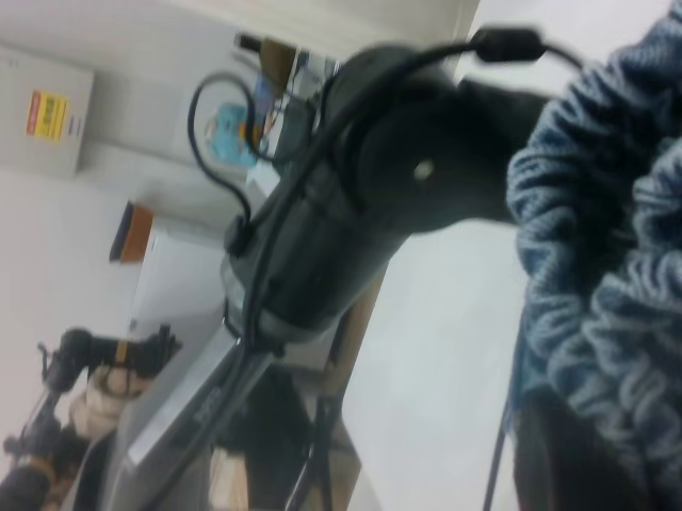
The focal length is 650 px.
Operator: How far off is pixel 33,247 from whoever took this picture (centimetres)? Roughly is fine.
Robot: Close to 282 cm.
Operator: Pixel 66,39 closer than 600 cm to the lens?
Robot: Yes.
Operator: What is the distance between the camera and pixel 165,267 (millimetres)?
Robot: Depth: 2655 mm.
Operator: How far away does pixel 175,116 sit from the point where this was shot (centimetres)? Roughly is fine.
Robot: Depth: 274 cm.
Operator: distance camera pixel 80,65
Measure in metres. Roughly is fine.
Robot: It's about 2.61 m away.
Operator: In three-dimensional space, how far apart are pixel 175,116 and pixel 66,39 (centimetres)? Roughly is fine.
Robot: ~49 cm
